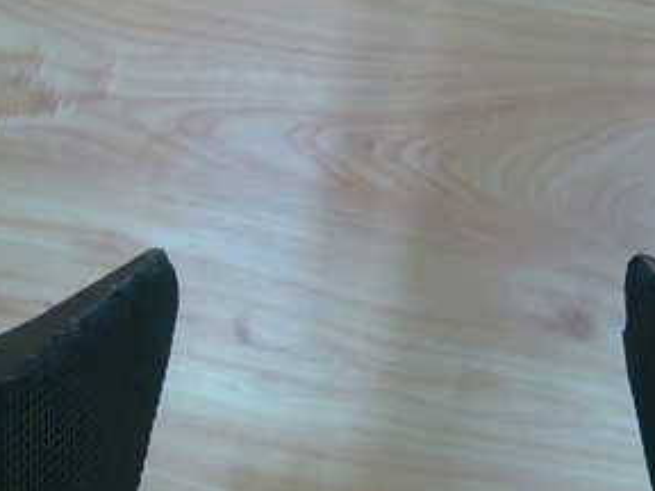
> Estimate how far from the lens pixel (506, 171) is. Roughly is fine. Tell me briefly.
Close to 341 mm.
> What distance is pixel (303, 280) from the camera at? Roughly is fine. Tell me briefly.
Roughly 353 mm.
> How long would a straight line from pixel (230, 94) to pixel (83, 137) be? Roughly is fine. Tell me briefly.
I'd say 60 mm.
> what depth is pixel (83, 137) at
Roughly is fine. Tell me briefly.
351 mm.
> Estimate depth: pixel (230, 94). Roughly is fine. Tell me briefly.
344 mm from the camera.
